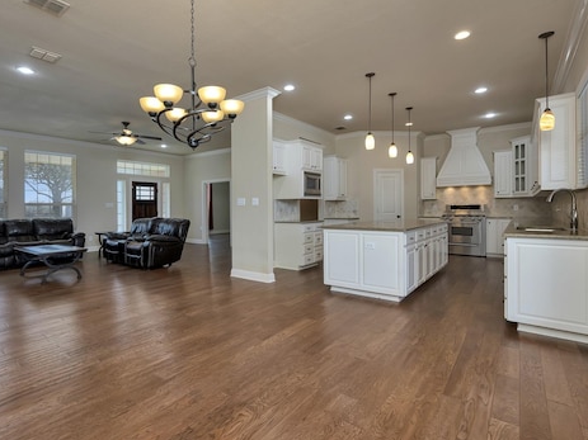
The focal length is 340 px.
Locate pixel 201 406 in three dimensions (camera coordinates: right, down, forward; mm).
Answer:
(-548, 1074, 1946)

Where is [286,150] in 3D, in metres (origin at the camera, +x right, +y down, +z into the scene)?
(-0.19, -1.34, 6.44)

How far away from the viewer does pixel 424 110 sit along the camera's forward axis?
6566mm

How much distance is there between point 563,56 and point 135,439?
553cm

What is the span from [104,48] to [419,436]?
434 centimetres

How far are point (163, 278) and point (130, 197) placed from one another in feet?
16.2

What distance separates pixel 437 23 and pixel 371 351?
10.1ft

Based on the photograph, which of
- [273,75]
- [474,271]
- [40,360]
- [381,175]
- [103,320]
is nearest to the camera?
[40,360]

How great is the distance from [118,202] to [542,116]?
921 cm

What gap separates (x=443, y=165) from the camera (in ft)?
27.8

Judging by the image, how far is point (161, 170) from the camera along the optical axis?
10.2m

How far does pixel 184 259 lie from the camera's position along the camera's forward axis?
7.42m

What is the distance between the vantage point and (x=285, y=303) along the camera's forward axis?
13.3 feet

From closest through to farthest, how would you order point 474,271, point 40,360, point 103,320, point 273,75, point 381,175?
point 40,360, point 103,320, point 273,75, point 474,271, point 381,175

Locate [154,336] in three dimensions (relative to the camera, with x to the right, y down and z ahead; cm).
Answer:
(-126, 103, 292)

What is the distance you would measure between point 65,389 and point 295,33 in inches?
142

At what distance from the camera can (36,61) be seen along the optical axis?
12.0 feet

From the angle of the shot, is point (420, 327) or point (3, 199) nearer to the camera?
point (420, 327)

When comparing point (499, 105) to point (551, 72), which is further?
point (499, 105)

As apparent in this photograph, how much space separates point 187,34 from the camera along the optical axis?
10.8 ft

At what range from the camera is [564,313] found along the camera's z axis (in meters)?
3.18

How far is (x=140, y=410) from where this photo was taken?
1871mm

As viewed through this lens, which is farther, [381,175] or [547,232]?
[381,175]
